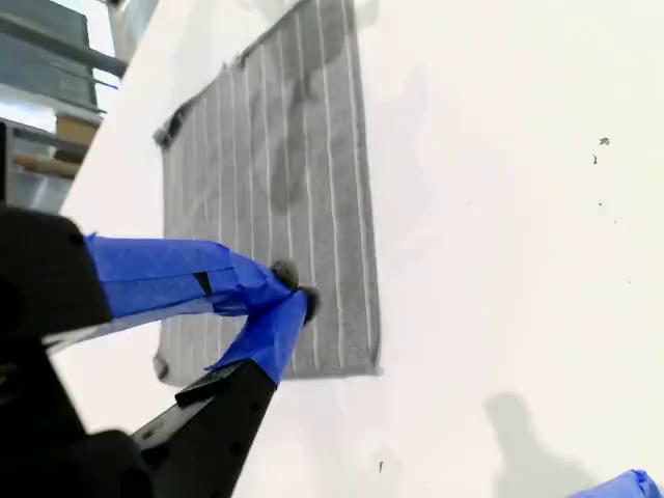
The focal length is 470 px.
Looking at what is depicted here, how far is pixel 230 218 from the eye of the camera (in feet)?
1.272

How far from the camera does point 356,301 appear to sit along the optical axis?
0.288 meters

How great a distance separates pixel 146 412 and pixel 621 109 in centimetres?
46.1

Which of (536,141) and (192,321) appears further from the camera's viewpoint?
(192,321)

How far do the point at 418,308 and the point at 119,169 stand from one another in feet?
1.523

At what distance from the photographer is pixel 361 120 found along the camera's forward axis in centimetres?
30.5

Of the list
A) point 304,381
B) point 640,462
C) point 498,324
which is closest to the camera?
point 640,462

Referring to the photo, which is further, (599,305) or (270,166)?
(270,166)

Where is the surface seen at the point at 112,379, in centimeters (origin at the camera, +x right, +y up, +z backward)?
(-25.2, -14.7, -53.1)

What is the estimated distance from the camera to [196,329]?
0.414m

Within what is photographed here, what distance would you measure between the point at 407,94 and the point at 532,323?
15.1 centimetres

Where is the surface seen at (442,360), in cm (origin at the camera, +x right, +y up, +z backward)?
(5.6, -5.9, -24.7)

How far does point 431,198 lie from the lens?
26.2 centimetres

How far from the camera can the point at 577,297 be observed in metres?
0.205

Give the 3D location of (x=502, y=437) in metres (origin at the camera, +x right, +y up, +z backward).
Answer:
(0.078, -0.089, -0.221)

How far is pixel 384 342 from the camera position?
0.272m

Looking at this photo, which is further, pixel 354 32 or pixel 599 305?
pixel 354 32

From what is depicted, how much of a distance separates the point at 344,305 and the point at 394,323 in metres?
0.038

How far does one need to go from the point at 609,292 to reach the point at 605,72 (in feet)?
0.317

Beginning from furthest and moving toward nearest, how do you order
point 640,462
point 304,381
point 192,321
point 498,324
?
point 192,321, point 304,381, point 498,324, point 640,462

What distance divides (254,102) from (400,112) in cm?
14.9

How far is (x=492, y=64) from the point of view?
0.246m

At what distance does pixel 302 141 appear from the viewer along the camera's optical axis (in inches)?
13.29
